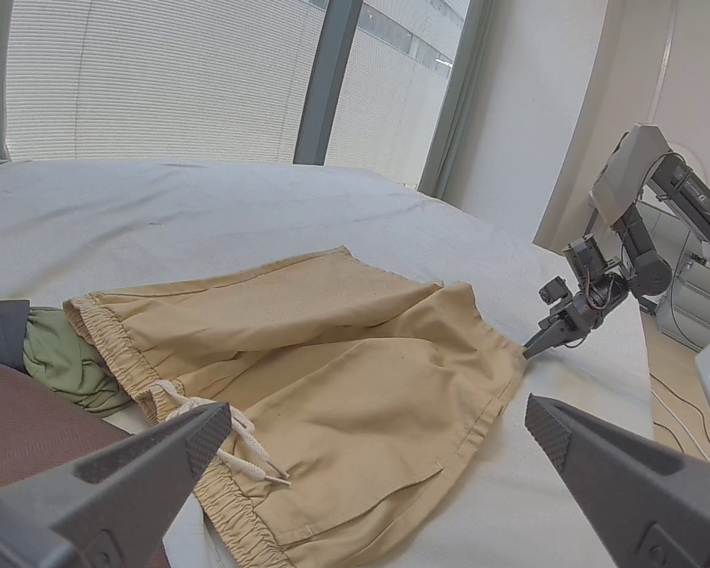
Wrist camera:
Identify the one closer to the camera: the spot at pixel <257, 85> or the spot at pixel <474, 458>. The spot at pixel <474, 458>, by the look of it.
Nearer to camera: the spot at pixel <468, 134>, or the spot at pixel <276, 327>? It's the spot at pixel <276, 327>.
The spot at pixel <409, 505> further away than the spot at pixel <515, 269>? nope
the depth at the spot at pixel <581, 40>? The camera is 128.5 cm from the spot at pixel <581, 40>.
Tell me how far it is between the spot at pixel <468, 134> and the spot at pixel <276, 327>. ~208.4 cm
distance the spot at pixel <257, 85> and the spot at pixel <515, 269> That's roughly 124.0 cm.
